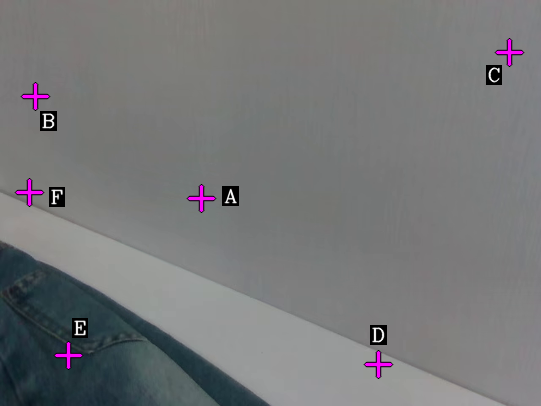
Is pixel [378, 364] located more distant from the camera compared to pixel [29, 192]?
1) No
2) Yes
1
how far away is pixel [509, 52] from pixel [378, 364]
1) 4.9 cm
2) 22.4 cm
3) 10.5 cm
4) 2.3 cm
2
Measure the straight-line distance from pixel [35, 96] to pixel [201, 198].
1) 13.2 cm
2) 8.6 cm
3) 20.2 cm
3
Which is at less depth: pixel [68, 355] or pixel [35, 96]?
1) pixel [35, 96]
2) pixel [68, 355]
2
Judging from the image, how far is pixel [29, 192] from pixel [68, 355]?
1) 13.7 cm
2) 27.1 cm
2
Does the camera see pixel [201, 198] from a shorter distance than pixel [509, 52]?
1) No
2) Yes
1
